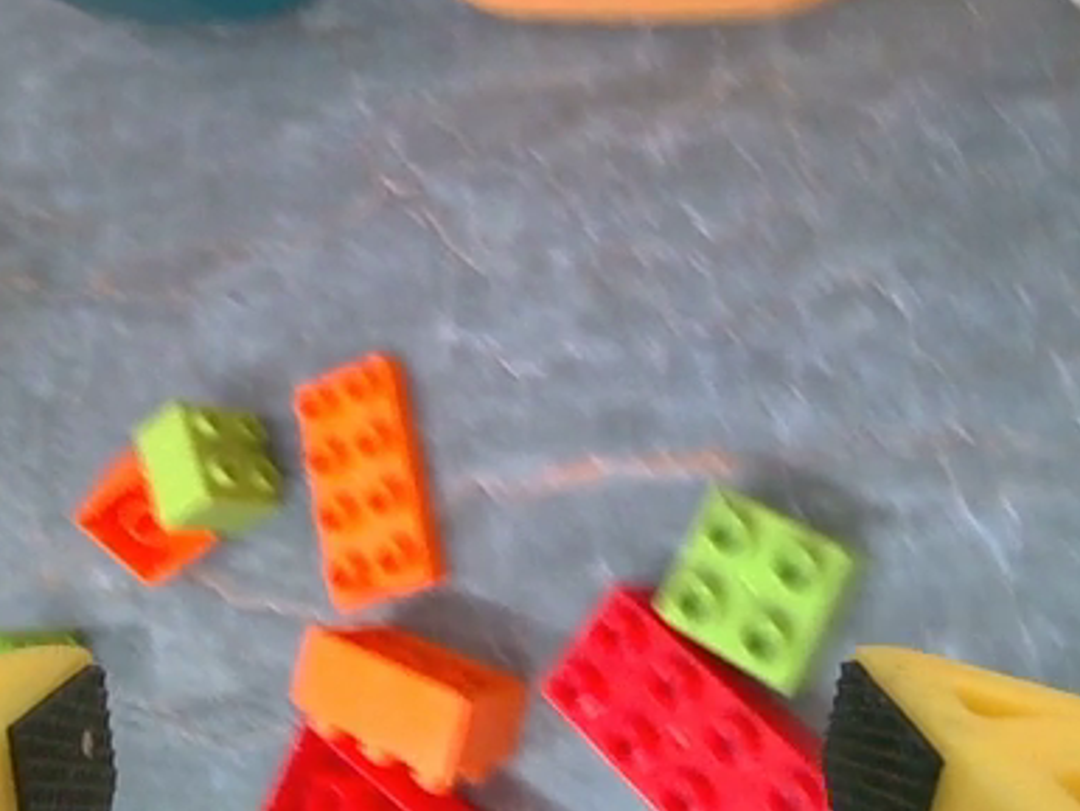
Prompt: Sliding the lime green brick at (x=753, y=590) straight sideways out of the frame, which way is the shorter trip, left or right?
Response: Right

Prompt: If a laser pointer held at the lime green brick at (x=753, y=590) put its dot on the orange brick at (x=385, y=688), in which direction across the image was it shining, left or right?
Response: Left

